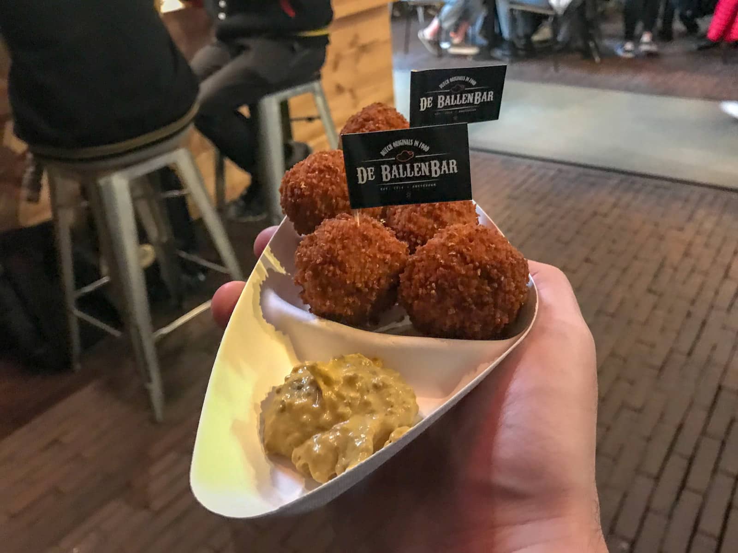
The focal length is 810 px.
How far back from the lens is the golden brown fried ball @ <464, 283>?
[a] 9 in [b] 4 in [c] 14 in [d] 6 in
a
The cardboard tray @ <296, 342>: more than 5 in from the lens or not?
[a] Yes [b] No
a
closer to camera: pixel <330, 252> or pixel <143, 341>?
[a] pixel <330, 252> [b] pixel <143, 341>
a
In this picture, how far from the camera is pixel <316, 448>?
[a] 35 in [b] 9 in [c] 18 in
b
